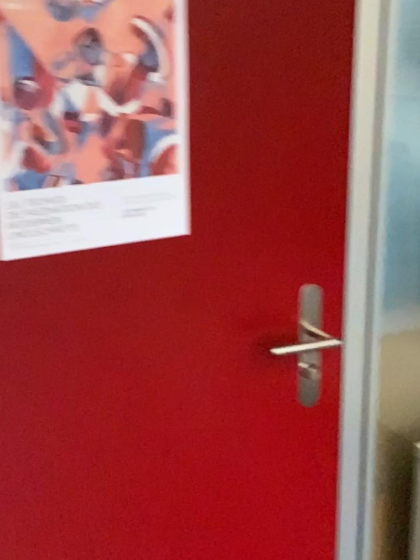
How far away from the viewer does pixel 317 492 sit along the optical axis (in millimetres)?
1655

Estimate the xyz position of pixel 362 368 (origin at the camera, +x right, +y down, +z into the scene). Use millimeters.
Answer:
(275, 157, 1594)

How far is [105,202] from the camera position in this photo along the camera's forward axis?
1.29 m

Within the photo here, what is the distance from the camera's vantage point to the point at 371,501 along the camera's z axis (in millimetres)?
1736

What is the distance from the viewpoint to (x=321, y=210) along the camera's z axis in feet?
4.82

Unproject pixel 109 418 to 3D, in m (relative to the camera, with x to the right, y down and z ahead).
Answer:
(-0.16, 0.22, 1.41)

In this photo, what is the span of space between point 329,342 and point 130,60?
621 millimetres

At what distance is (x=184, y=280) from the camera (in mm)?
1392

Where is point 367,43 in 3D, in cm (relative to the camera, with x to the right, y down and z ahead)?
(26, -38, 141)

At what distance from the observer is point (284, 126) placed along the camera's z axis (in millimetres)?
1390

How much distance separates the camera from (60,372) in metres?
1.35

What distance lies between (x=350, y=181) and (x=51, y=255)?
0.52 meters

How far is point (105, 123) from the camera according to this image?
1255 mm

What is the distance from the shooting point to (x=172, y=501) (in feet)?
4.94
